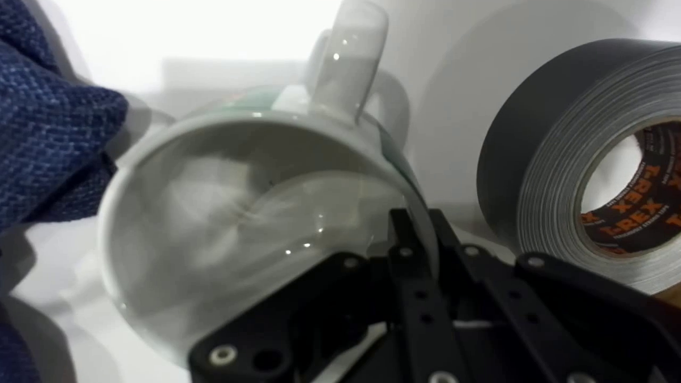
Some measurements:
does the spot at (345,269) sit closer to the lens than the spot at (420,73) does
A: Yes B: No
A

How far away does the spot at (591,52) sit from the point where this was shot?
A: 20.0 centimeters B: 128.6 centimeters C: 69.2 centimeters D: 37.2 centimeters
A

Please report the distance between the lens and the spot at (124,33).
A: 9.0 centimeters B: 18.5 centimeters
B

